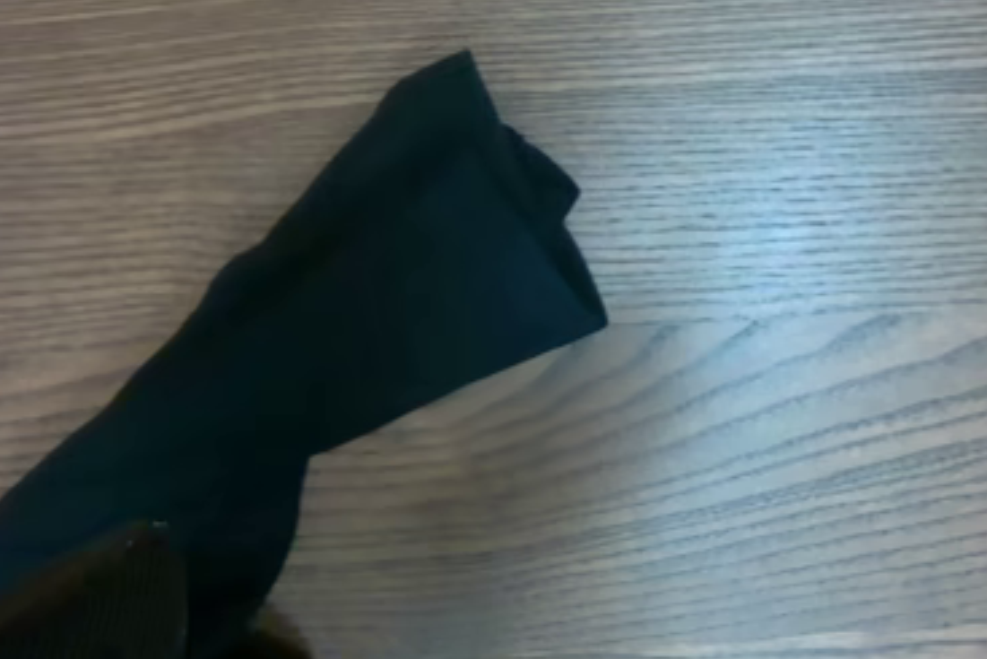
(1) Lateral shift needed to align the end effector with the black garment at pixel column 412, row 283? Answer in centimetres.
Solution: left: 6.0 centimetres
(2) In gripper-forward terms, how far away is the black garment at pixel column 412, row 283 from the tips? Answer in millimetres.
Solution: 176 millimetres
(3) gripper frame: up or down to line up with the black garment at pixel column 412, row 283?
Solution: down
